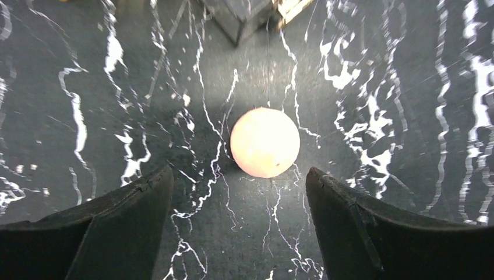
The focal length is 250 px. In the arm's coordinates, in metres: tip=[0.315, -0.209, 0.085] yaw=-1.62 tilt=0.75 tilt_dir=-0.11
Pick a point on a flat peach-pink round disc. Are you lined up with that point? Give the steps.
Flat peach-pink round disc: pixel (264, 142)
Going straight down, the gripper lands at: (235, 154)
Gap right in the picture ≈ 0.023 m
Gap up in the picture ≈ 0.011 m
Picture right, in the arm's axes = (cos(yaw), sin(yaw)) = (cos(-1.62), sin(-1.62)) = (-0.049, -0.999)
Picture up, in the arm's axes = (-sin(yaw), cos(yaw)) = (0.999, -0.049)
Move = gap right * picture right + gap up * picture up = 0.023 * (-0.049, -0.999) + 0.011 * (0.999, -0.049) = (0.010, -0.024) m
Goal = tip + move = (0.315, -0.209) + (0.010, -0.024) = (0.325, -0.233) m
Distance to move = sqrt(0.010^2 + (-0.024)^2) = 0.026 m
Lined up (within 0.02 m)? 0.026 >= 0.02, so no
